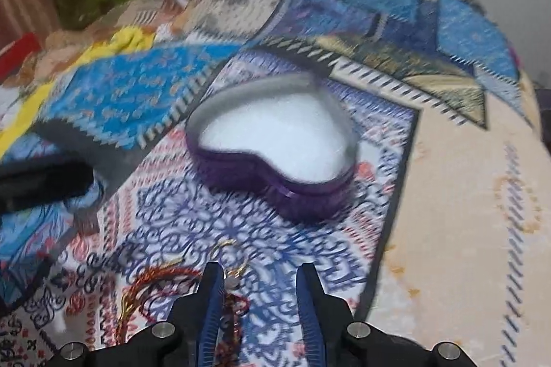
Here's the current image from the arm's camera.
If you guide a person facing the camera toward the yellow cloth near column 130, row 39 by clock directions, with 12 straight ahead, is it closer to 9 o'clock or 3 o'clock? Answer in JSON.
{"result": "3 o'clock"}
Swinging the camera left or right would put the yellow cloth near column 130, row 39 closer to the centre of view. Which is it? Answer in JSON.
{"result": "left"}
